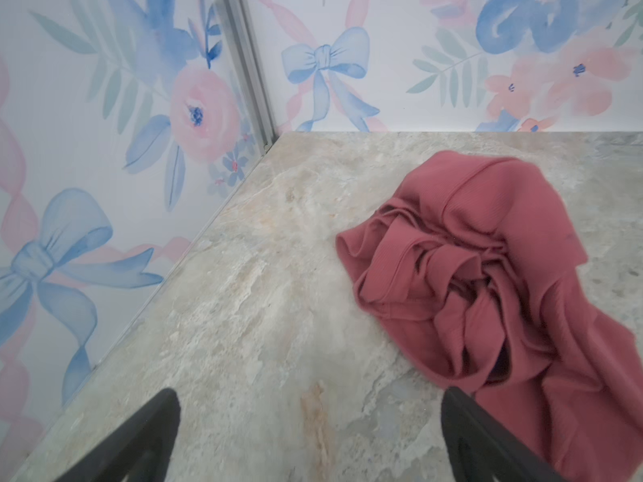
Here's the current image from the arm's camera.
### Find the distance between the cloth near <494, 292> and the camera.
approx. 18 cm

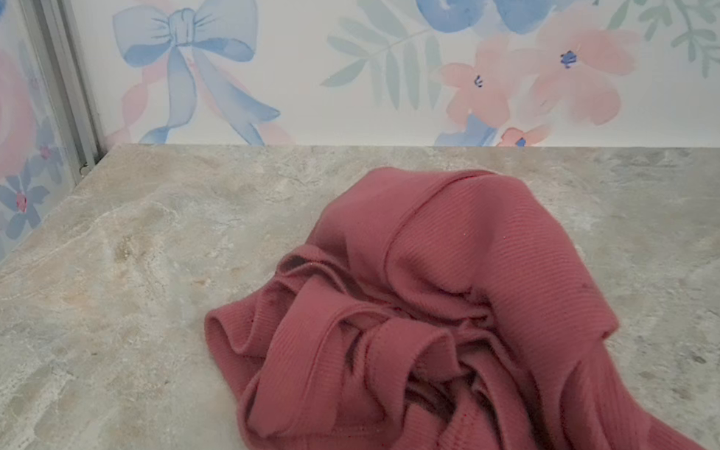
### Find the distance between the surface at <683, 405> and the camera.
approx. 25 cm

